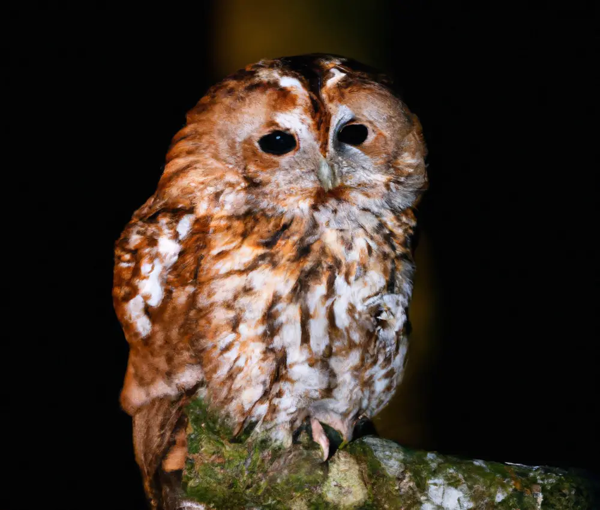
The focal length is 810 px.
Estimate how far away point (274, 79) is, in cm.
56.2
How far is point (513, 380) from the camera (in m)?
0.724
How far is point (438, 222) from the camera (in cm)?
72.0
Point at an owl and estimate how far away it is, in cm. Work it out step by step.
Position in the image: (271, 259)
Opposite edges: (159, 504), (350, 61)
Size in the image = sqrt((350 - 159)**2 + (504 - 61)**2) = 482 px
Physical size ~ 35.0 cm
Distance = focal length * physical size / size in the image = 810 * 35.0 / 482 = 58.8 cm
